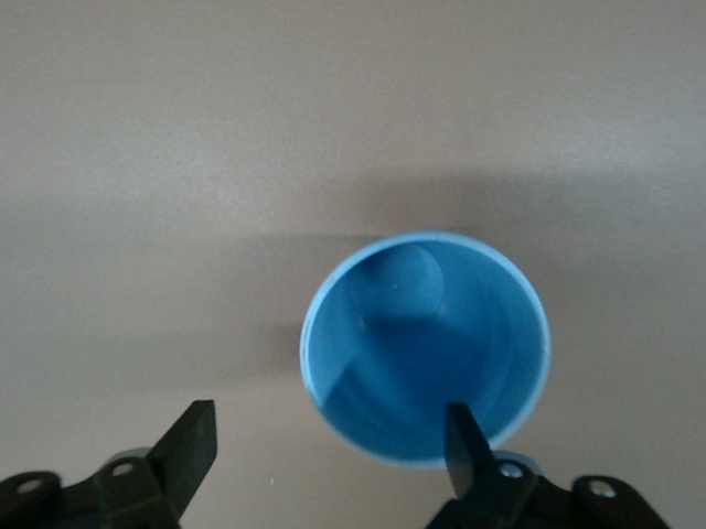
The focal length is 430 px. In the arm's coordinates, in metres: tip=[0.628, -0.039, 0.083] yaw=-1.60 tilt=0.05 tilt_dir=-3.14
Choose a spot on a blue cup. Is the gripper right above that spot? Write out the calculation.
Blue cup: at (425, 322)
Going straight down, the gripper lands at: (338, 360)
Gap right in the picture ~ 0.048 m
Gap up in the picture ~ 0.023 m
Picture right, in the arm's axes = (cos(yaw), sin(yaw)) = (cos(-1.60), sin(-1.60)) = (-0.029, -1.000)
Picture up, in the arm's axes = (-sin(yaw), cos(yaw)) = (1.000, -0.029)
Move = gap right * picture right + gap up * picture up = 0.048 * (-0.029, -1.000) + 0.023 * (1.000, -0.029) = (0.022, -0.049) m
New position = tip + move = (0.628, -0.039) + (0.022, -0.049) = (0.650, -0.088) m
Length of the move = sqrt(0.022**2 + (-0.049)**2) = 0.054 m
Lined up (within 0.02 m)? 0.054 >= 0.02, so no
